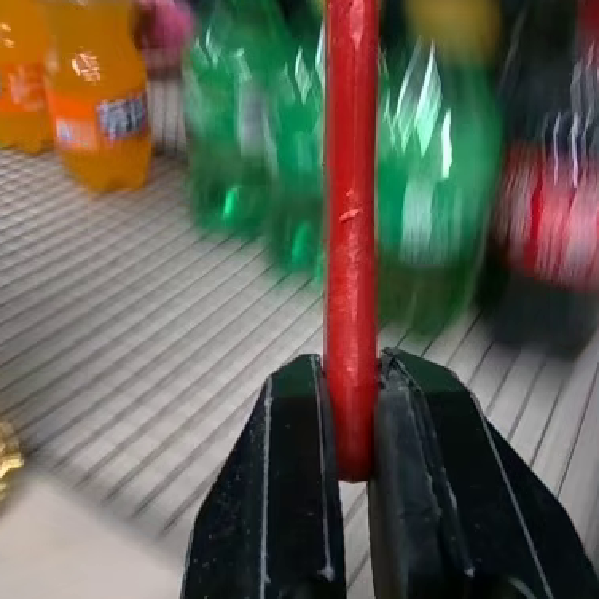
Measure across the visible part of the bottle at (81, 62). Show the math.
Actual span ~ 5.4 cm
Opposite edges: (48, 66), (140, 56)
Apparent span = sqrt((140 - 48)**2 + (66 - 56)**2) = 93 px
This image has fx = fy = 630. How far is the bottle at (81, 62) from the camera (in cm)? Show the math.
Depth = focal length * actual span / apparent span = 630 * 5.4 / 93 = 36.6 cm
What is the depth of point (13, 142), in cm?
45.9
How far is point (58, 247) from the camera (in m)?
0.358
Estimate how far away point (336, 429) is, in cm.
8.7
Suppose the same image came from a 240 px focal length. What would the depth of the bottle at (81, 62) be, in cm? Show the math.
Depth = focal length * actual span / apparent span = 240 * 5.4 / 93 = 13.9 cm
